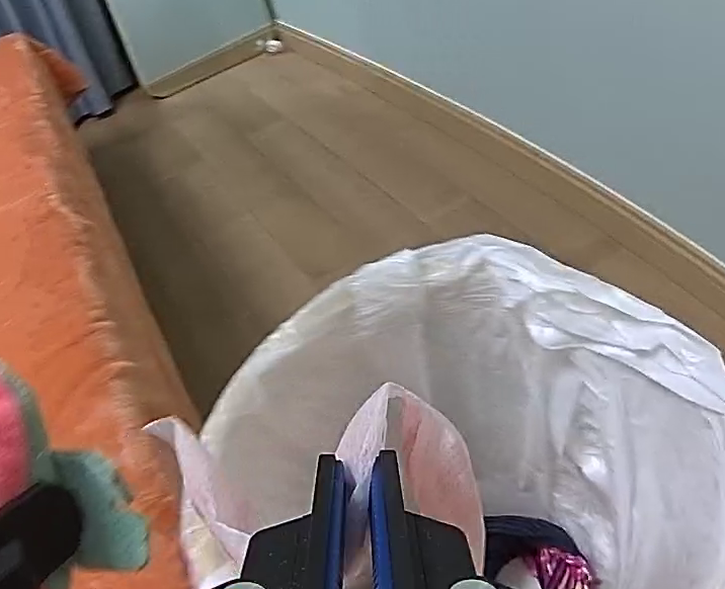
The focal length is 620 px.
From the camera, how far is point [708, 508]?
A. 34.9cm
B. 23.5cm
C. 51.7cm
B
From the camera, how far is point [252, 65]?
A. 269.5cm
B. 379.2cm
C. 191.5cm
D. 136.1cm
C
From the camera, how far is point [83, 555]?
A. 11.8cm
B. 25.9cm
A
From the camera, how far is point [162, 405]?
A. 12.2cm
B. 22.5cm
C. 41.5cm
C
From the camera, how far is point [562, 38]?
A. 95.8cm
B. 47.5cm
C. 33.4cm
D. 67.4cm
A
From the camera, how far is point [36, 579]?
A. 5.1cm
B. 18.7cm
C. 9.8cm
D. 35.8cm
C
